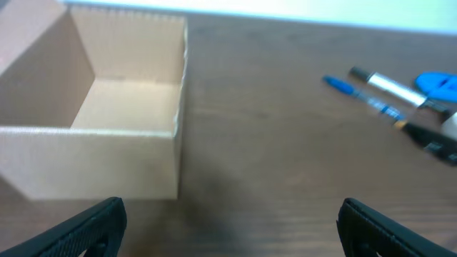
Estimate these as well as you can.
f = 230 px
TCP to the box at pixel column 93, row 59, side/vertical/depth components in cm? Answer: 18.5 centimetres left, 1.9 centimetres up and 25.0 centimetres forward.
lateral offset of the blue pen at pixel column 340, row 85 from the gripper fingers in cm? Answer: 19.1 centimetres right.
The blue pen at pixel column 340, row 85: still ahead of the fingertips after they advance 19 centimetres in the direction they face? Answer: Yes.
